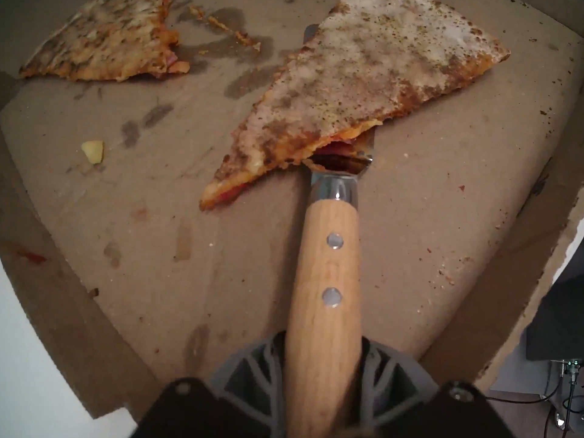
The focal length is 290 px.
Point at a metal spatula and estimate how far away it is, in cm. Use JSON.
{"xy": [325, 286], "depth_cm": 10.9}
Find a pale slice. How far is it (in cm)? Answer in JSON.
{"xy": [362, 67], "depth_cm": 16.4}
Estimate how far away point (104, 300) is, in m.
0.140
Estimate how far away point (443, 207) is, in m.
0.151
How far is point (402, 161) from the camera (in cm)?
16.1
